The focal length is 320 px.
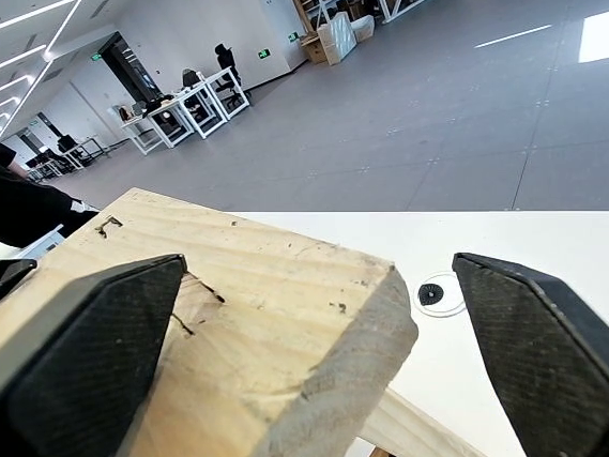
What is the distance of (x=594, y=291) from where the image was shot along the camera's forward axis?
9.77 inches

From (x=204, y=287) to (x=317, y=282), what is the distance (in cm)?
4.4

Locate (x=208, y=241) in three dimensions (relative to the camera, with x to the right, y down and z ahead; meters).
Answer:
(-0.039, 0.005, 0.133)

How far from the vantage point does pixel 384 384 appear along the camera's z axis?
80mm

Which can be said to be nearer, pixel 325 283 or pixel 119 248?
pixel 325 283

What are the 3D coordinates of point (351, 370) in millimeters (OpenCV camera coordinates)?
(11, 32, 72)

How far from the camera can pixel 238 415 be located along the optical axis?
0.067m

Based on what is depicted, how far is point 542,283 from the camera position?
0.064m

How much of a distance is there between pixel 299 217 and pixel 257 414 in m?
0.474

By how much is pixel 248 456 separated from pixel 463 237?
0.342 meters

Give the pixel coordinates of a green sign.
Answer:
(265, 52)

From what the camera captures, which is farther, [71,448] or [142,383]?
[142,383]

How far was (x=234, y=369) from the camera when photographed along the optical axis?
7.6 centimetres

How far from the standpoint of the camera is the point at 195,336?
0.092m

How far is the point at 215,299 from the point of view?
4.06 inches

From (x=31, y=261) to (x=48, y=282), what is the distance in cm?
4.4

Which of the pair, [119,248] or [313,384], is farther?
[119,248]

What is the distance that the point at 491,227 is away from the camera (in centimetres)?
33.9
